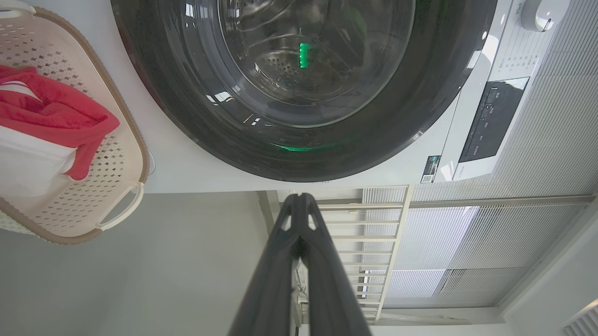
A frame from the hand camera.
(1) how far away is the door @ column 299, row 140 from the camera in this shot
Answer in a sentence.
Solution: In camera coordinates, the door @ column 299, row 140 has a depth of 453 mm.
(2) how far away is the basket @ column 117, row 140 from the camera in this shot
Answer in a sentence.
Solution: In camera coordinates, the basket @ column 117, row 140 has a depth of 445 mm.
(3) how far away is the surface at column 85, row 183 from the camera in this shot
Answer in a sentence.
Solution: In camera coordinates, the surface at column 85, row 183 has a depth of 437 mm.
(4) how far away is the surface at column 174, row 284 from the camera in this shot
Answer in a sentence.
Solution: In camera coordinates, the surface at column 174, row 284 has a depth of 804 mm.
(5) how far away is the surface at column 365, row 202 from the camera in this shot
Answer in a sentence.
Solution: In camera coordinates, the surface at column 365, row 202 has a depth of 1888 mm.
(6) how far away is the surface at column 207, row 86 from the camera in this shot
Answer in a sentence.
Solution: In camera coordinates, the surface at column 207, row 86 has a depth of 402 mm.
